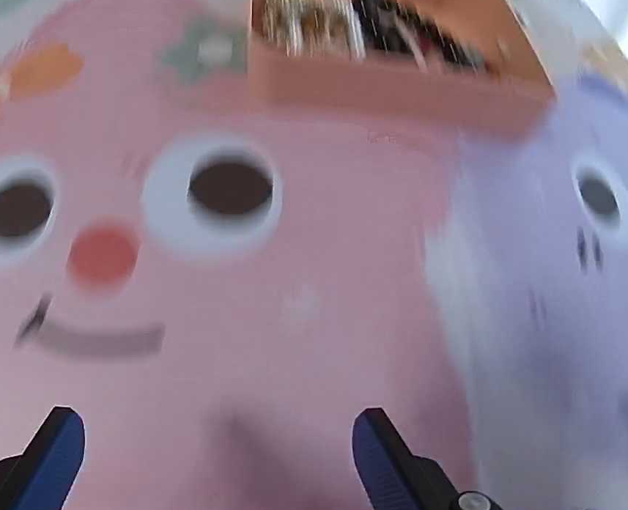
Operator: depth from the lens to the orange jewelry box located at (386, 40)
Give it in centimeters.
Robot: 24.4 cm from the camera.
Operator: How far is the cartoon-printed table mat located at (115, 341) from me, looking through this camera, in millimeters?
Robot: 181 mm, roughly.
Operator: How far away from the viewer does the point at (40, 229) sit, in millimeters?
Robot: Estimated at 195 mm.
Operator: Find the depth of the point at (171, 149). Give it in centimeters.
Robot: The point at (171, 149) sits about 22.5 cm away.
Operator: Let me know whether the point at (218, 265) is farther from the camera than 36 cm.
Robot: no
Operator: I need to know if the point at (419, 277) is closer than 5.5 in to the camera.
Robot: no
